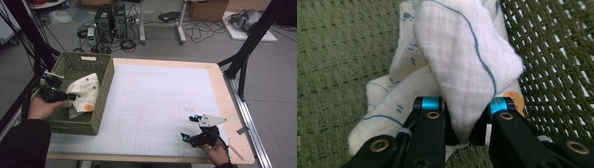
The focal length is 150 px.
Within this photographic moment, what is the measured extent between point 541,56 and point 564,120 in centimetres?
7.0

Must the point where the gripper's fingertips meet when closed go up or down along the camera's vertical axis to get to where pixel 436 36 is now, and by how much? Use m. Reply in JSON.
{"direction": "up", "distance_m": 0.032}

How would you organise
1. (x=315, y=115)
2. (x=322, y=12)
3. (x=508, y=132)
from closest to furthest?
(x=508, y=132) < (x=315, y=115) < (x=322, y=12)

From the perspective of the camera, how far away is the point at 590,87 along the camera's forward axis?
125 mm

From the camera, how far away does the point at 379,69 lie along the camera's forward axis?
17.7cm

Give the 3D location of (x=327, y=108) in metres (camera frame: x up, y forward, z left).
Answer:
(-0.025, 0.157, 0.123)

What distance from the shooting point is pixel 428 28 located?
80mm

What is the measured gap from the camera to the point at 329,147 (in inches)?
5.94

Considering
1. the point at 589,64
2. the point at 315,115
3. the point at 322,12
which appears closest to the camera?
the point at 589,64

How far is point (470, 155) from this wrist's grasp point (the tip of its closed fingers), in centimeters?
10.4

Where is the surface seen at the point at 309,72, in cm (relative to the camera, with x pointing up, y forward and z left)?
(1.2, 16.1, 14.6)

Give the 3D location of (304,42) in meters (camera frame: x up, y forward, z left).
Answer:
(0.045, 0.166, 0.155)

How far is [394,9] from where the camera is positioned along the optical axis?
0.647ft

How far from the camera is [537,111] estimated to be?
0.602 ft

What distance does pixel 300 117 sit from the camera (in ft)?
0.497

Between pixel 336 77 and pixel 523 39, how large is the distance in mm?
211

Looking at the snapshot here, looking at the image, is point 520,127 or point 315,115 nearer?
point 520,127

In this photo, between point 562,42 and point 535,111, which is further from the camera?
point 535,111

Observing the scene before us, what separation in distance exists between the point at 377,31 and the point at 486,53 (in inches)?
6.23

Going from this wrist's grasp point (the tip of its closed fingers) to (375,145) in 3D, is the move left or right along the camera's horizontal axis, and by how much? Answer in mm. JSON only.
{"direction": "left", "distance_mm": 35}

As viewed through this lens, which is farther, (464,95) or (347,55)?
(347,55)

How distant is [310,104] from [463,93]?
16.8 centimetres

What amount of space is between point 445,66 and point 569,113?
0.474 feet

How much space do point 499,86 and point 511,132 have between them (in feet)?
0.084

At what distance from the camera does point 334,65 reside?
16.8 centimetres

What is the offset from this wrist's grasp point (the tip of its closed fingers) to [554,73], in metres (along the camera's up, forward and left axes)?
(0.018, 0.036, -0.098)

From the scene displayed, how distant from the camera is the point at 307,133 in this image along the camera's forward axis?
149mm
